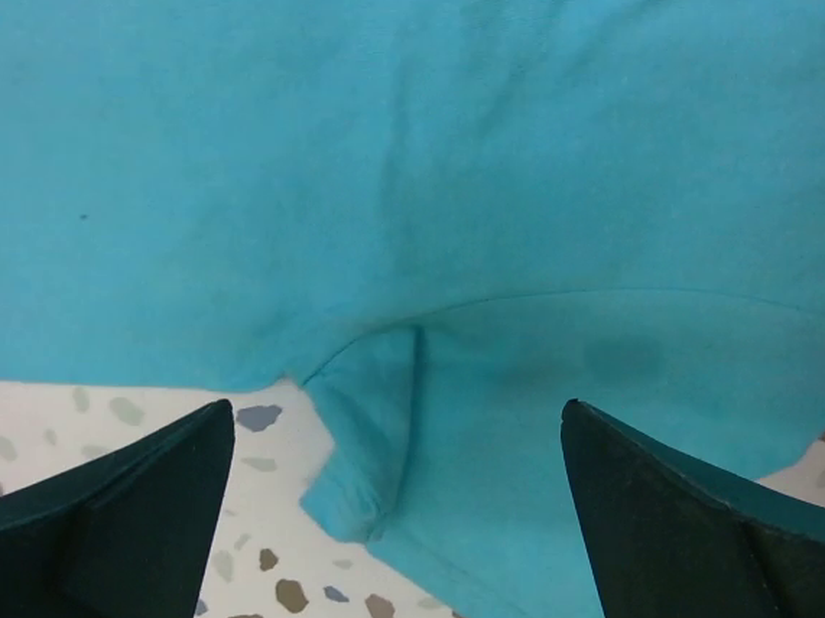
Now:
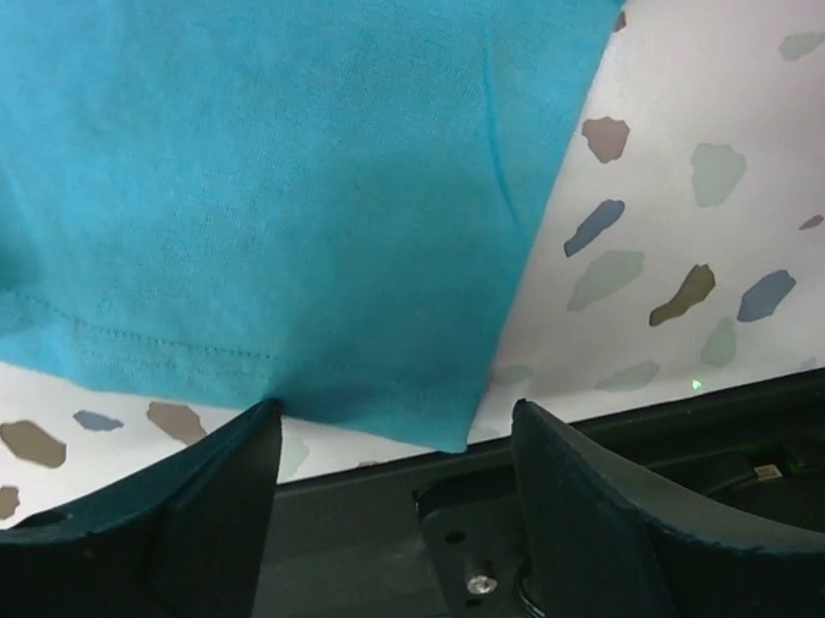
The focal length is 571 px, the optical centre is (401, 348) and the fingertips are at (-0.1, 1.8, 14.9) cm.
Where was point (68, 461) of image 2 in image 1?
[304, 612]
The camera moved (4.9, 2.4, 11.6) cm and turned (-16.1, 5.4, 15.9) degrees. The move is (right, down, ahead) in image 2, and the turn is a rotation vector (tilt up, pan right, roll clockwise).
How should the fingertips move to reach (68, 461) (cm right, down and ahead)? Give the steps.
Same point in image 1: (304, 612)
Lens distortion: small
With the camera's turn undone = (304, 612) rotated by (16.1, -5.4, -15.9) degrees = (309, 461)
Disparity in x = 309 - 68 = 241 px
Pixels from centre = 309 - 401 = -92 px
Depth = (focal length * move right - pixels from centre * move ahead) / disparity = (571 * 4.9 - (-92) * 11.6) / 241 = (2797.9 - (-1067.2)) / 241 = 3865.1 / 241 = 16.0 cm
Right of the camera = (x - centre x) * depth / focal length = (68 - 401) * 16.0 / 571 = -9.3 cm
Down from the camera = (y - centre y) * depth / focal length = (461 - 348) * 16.0 / 571 = 3.2 cm
From the fingertips = (right, down, depth) - fingertips = (-9.3, 3.2, 16.0) - (-0.1, 1.8, 14.9) = (-9.2, 1.4, 1.1) cm
Would the fingertips close on that exact spot? no
